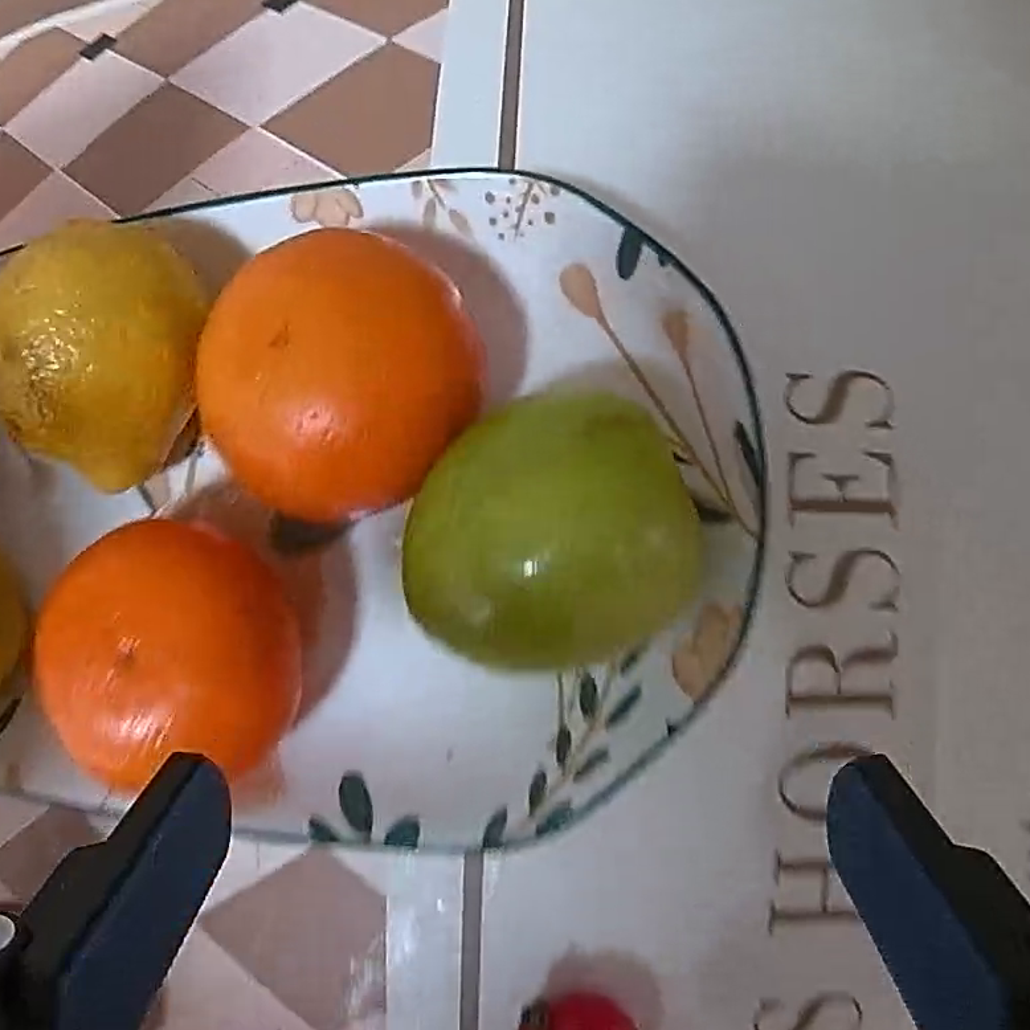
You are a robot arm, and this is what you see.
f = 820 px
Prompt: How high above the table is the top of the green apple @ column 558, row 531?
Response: about 0.060 m

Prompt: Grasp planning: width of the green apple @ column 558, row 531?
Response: about 0.057 m

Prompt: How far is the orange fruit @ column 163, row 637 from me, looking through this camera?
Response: about 0.154 m

